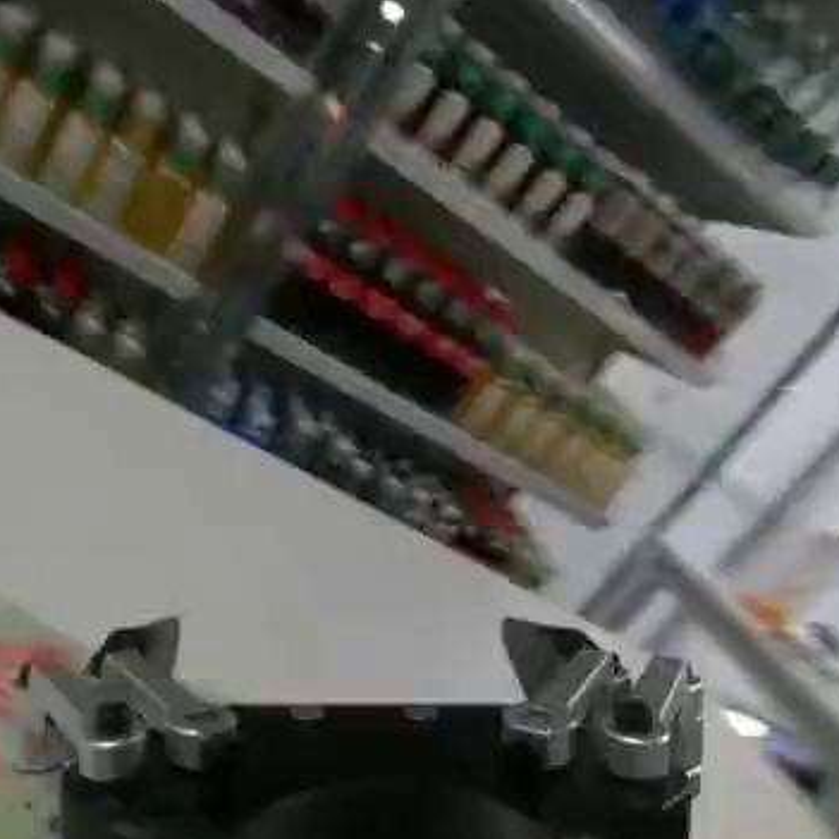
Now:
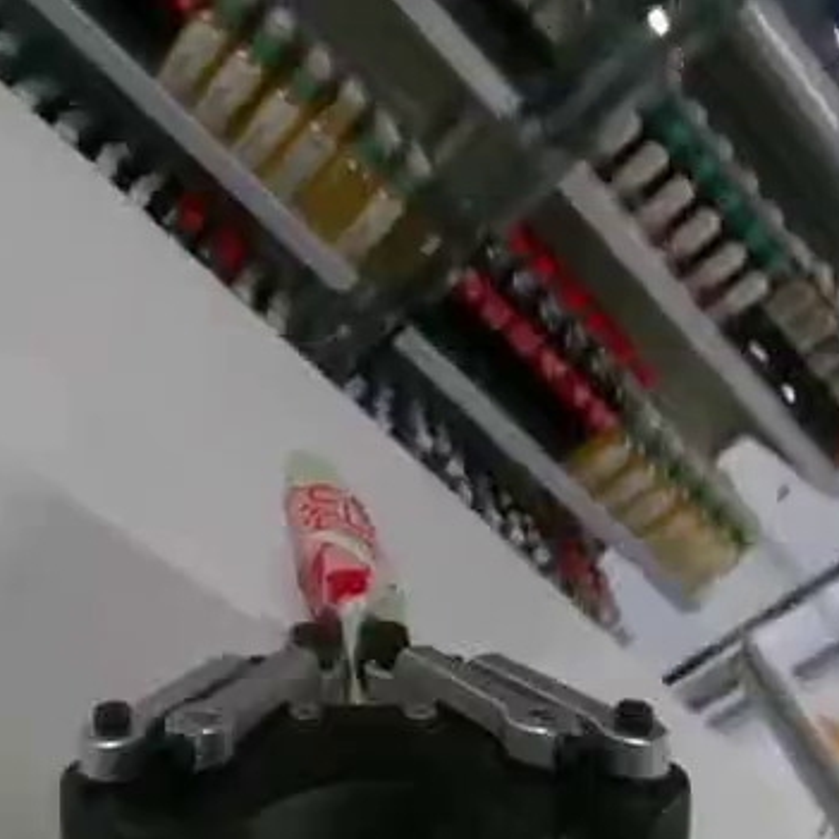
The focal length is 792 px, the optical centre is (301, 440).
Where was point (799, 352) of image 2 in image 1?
[635, 257]
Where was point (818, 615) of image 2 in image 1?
[726, 498]
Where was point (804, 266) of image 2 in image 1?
[621, 176]
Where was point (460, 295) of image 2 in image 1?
[303, 276]
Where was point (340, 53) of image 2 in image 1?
[130, 66]
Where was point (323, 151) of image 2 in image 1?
[134, 167]
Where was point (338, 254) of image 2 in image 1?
[174, 264]
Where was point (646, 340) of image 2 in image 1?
[501, 281]
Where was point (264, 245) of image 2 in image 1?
[101, 270]
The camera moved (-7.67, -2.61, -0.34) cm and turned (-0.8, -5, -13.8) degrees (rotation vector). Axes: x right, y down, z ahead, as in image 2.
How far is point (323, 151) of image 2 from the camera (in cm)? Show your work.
In image 1: (134, 167)
Lens distortion: small
With the camera's turn undone = (134, 167) rotated by (0.8, 5, 13.8) degrees = (274, 134)
Shift in x = 274 − 323 = -49 px
Pixels from centre = 274 − 301 = -27 px
Depth = (focal length × move right − pixels from centre × move ahead) / shift = (792 × (-7.67) − (-27) × (-0.34)) / (-49) = (-6074.64 − 9.18) / (-49) = -6083.82 / (-49) = 124.2 cm
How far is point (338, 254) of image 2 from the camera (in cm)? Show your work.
In image 1: (174, 264)
Lens distortion: small
With the camera's turn undone = (174, 264) rotated by (0.8, 5, 13.8) degrees = (290, 237)
Shift in x = 290 − 338 = -48 px
Pixels from centre = 290 − 301 = -11 px
Depth = (focal length × move right − pixels from centre × move ahead) / shift = (792 × (-7.67) − (-11) × (-0.34)) / (-48) = (-6074.64 − 3.74) / (-48) = -6078.38 / (-48) = 126.6 cm
